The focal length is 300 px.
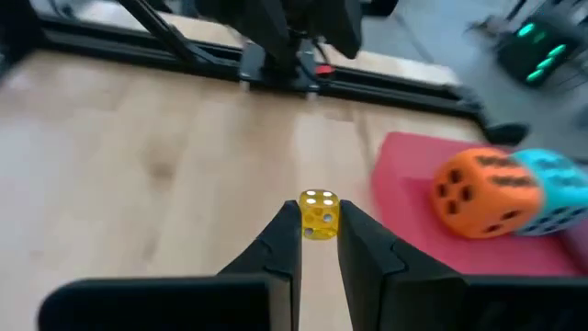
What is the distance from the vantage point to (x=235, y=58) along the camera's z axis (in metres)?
0.494

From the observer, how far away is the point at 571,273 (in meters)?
0.353

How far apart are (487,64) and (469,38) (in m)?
0.580

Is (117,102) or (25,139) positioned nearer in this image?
(25,139)

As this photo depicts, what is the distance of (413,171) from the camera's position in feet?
1.319

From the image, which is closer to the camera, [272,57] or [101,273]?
[101,273]

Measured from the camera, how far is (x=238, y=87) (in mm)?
463

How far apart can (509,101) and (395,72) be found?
2.592 metres

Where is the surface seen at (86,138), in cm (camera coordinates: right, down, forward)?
(-23.5, -2.8, 33.9)

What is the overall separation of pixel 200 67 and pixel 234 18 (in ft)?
0.958

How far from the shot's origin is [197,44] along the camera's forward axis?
0.480 m

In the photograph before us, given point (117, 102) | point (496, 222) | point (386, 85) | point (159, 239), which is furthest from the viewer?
point (386, 85)

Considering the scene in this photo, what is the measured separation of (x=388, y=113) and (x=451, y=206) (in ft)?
0.678

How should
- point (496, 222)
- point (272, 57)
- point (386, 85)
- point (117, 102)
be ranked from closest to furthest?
point (496, 222), point (117, 102), point (272, 57), point (386, 85)

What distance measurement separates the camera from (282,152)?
1.280ft

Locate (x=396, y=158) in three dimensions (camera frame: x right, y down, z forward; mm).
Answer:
(136, -6, 391)

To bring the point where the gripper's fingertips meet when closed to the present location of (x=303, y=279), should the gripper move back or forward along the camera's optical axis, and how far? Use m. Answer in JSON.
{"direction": "forward", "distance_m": 0.173}

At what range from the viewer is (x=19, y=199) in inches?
10.84

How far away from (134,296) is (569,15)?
12.903 feet

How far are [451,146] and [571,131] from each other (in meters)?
2.894

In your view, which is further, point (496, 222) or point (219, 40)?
point (219, 40)

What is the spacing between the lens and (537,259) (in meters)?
0.355

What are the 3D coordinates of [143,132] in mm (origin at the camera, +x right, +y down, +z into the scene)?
(-181, -37, 362)

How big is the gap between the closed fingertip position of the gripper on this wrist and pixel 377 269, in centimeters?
4.5

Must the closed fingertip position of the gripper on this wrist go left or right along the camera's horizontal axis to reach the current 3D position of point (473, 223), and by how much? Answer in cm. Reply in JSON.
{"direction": "right", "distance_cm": 18.6}

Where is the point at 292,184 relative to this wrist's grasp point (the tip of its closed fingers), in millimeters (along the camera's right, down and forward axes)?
(-11, 7, 248)

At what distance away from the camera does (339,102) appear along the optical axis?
49.3 centimetres
